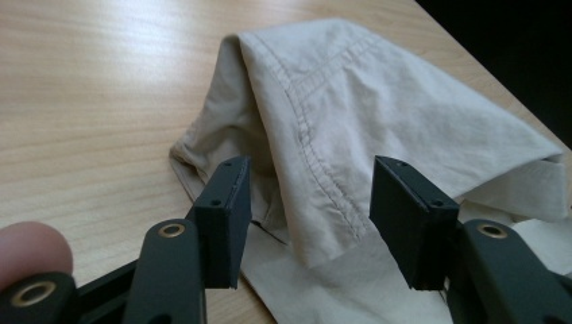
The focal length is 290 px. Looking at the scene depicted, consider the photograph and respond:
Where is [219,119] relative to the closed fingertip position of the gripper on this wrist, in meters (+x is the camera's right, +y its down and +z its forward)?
(-0.039, -0.026, 0.015)

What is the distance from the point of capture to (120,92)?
158 millimetres

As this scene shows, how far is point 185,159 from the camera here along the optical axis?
147 millimetres

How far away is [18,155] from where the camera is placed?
120 millimetres

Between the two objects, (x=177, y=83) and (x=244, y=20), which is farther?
(x=244, y=20)

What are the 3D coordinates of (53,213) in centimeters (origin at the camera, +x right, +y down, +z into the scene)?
(-9.1, 2.0, 11.3)

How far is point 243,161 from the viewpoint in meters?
0.097

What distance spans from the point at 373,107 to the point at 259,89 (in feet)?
0.211

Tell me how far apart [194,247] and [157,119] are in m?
0.116

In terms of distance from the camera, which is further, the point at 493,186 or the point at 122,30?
the point at 122,30

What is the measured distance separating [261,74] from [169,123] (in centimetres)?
7.0

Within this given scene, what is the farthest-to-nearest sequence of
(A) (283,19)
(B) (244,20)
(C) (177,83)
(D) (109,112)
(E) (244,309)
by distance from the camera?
(A) (283,19), (B) (244,20), (C) (177,83), (D) (109,112), (E) (244,309)

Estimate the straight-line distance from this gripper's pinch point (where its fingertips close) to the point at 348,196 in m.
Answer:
0.017

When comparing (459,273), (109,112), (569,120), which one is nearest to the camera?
(459,273)

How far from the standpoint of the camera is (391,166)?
9.0 cm

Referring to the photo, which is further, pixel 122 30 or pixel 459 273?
pixel 122 30

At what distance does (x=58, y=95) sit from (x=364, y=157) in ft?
0.494

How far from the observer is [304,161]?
4.52 inches

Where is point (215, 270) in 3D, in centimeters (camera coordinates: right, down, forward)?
(-1.8, 2.7, 7.4)

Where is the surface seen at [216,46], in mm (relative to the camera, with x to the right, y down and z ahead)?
(-51, -86, 216)

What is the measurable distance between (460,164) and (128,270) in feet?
0.462

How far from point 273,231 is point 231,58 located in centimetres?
8.0

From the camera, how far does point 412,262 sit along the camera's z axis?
0.075m

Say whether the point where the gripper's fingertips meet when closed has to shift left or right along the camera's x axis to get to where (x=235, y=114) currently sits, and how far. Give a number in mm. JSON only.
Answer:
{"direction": "left", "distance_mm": 32}

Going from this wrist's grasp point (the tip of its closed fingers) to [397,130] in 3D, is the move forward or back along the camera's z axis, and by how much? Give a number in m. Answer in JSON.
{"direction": "forward", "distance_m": 0.030}

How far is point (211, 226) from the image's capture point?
0.071 m

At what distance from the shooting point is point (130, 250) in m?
0.116
